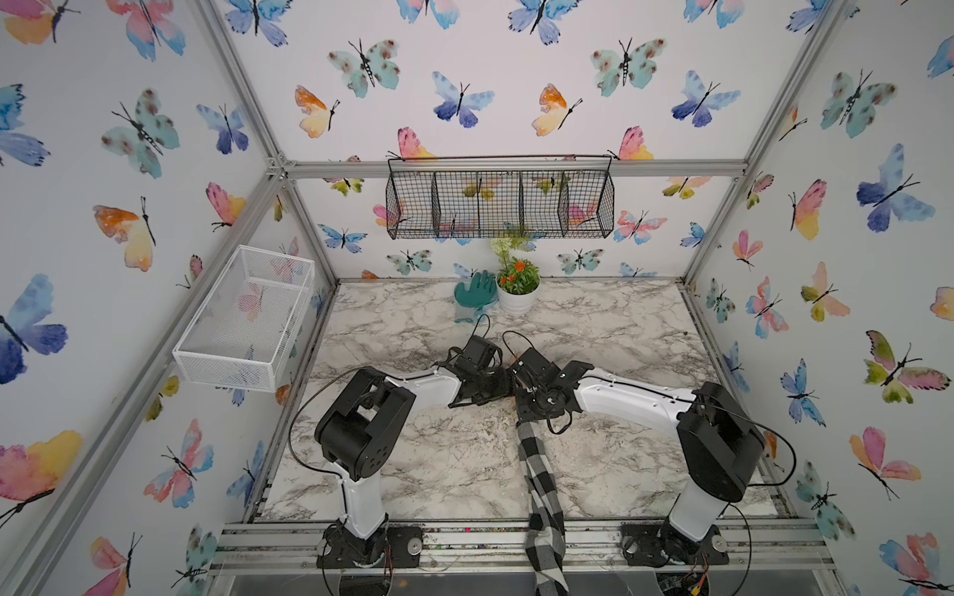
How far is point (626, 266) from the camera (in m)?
1.243
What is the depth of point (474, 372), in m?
0.765
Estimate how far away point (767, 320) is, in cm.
92.0
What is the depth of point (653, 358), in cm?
104.8
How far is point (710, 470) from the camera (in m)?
0.469
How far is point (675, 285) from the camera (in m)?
1.233
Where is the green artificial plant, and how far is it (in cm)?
(517, 275), 100.1 cm
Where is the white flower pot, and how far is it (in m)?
(513, 303), 1.090 m
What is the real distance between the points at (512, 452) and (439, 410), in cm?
20.5
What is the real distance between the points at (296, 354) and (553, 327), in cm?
75.0
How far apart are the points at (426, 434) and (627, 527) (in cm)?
48.3
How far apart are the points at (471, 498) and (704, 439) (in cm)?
53.5
